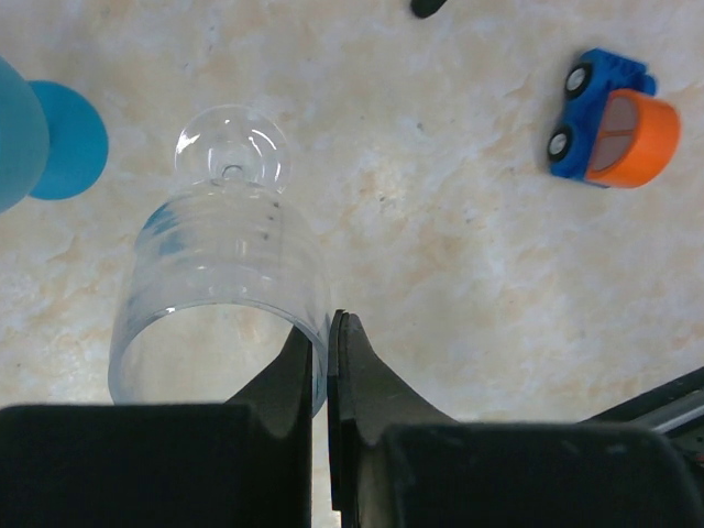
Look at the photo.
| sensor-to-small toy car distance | 12.7 in |
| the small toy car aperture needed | 3.2 in |
